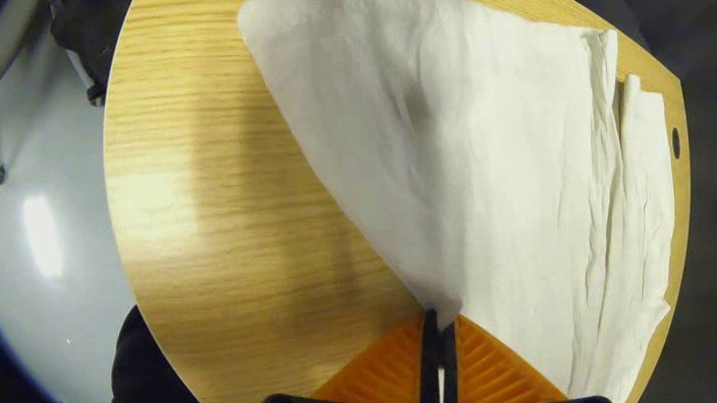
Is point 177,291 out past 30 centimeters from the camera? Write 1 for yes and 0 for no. 0
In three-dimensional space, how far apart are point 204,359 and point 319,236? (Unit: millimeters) 92 millimeters
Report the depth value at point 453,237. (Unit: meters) 0.156 meters
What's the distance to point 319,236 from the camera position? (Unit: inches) 5.6 inches
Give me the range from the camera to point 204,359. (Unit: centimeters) 12.6 centimeters
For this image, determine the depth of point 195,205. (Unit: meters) 0.123 meters
